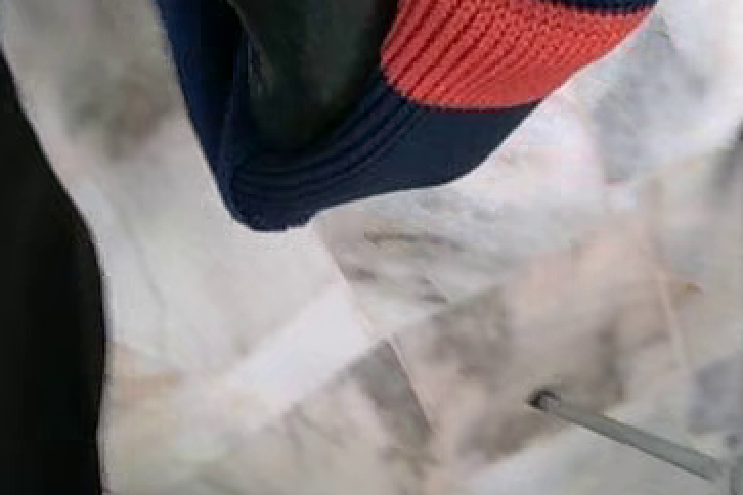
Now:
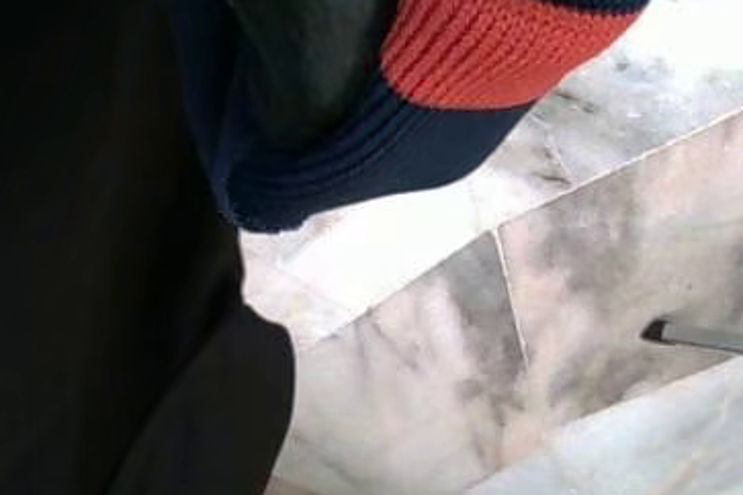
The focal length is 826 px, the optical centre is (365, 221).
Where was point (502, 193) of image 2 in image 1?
[393, 313]
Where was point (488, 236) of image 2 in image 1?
[385, 343]
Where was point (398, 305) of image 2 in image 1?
[318, 400]
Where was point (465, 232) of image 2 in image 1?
[366, 342]
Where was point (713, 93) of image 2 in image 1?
[557, 224]
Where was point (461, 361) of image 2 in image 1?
[379, 434]
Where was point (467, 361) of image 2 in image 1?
[384, 433]
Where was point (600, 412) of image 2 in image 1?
[502, 459]
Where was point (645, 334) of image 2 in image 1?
[531, 401]
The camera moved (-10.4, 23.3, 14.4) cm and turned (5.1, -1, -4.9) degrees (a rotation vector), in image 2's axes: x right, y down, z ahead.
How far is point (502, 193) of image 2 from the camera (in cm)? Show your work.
Match in image 1: (393, 313)
Lens distortion: small
With the camera's turn undone = (393, 313) rotated by (-5.1, 1, 4.9) degrees = (397, 391)
Disparity in y = 391 - 193 = 198 px
Pixels from centre = 391 - 221 = 170 px
Depth = (focal length * move down - pixels from centre * move ahead) / disparity = (826 * 23.3 - 170 * 14.4) / 198 = (19245.8 - 2448) / 198 = 16797.8 / 198 = 84.8 cm
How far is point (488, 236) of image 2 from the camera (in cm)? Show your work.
Match in image 1: (385, 343)
Lens distortion: small
With the camera's turn undone = (385, 343) rotated by (-5.1, 1, 4.9) degrees = (386, 421)
Disparity in y = 421 - 236 = 185 px
Pixels from centre = 421 - 221 = 200 px
Depth = (focal length * move down - pixels from centre * move ahead) / disparity = (826 * 23.3 - 200 * 14.4) / 185 = (19245.8 - 2880) / 185 = 16365.8 / 185 = 88.5 cm
